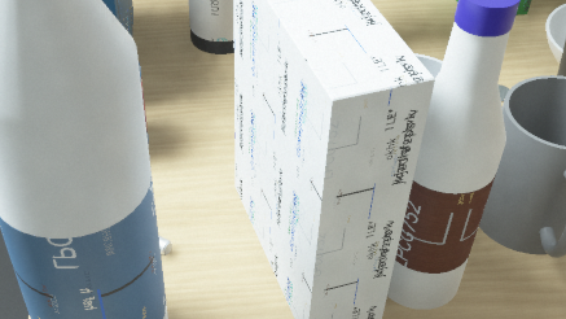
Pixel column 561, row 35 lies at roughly 77.9 cm from the camera.
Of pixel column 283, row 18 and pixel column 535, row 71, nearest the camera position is pixel column 283, row 18.
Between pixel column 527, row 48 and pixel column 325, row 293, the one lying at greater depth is pixel column 527, row 48.
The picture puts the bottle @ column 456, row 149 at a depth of 45.5 cm.
